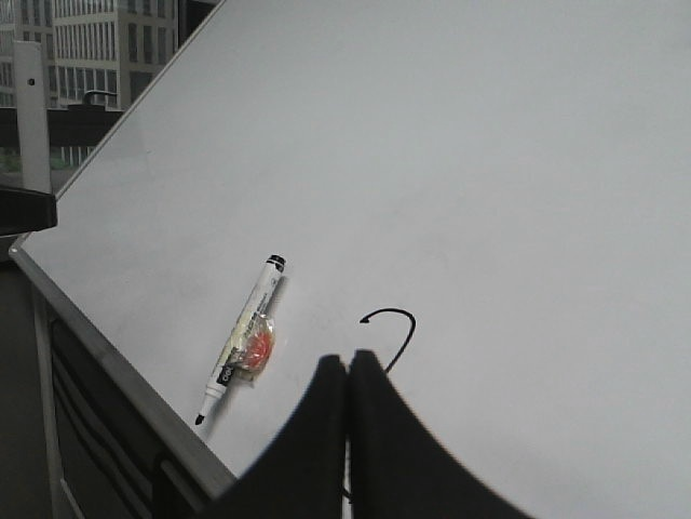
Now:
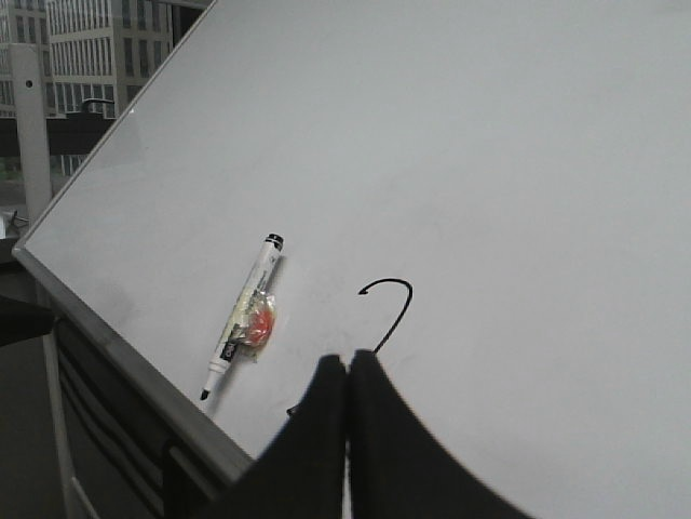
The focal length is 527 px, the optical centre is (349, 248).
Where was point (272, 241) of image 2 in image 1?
[274, 263]
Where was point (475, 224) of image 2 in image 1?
[480, 259]
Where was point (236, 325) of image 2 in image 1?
[235, 349]
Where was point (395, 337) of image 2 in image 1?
[395, 372]
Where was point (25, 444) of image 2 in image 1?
[15, 443]
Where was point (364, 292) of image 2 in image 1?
[365, 321]
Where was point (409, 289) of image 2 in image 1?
[412, 321]
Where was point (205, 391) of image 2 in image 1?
[200, 416]
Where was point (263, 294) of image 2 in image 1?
[263, 317]
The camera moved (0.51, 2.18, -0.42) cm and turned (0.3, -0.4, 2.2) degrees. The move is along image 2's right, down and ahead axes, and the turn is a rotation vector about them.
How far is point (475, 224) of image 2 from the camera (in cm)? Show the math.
Same point in image 1: (480, 259)
Lens distortion: small
Corrected for the turn = (480, 259) rotated by (-0.3, 0.4, -2.2) degrees = (484, 257)
Disparity in y = 257 − 224 = 33 px
Pixels from centre = 257 − 248 = 9 px
Depth = (focal length × move down − pixels from centre × move ahead) ÷ disparity = (527 × 2.18 − 9 × (-0.42)) ÷ 33 = (1148.86 − (-3.78)) ÷ 33 = 1152.64 ÷ 33 = 34.9 cm
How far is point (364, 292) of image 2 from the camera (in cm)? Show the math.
Same point in image 1: (365, 321)
Lens distortion: small
Corrected for the turn = (365, 321) rotated by (-0.3, 0.4, -2.2) degrees = (372, 323)
Disparity in y = 323 − 292 = 31 px
Pixels from centre = 323 − 248 = 75 px
Depth = (focal length × move down − pixels from centre × move ahead) ÷ disparity = (527 × 2.18 − 75 × (-0.42)) ÷ 31 = (1148.86 − (-31.5)) ÷ 31 = 1180.36 ÷ 31 = 38.1 cm
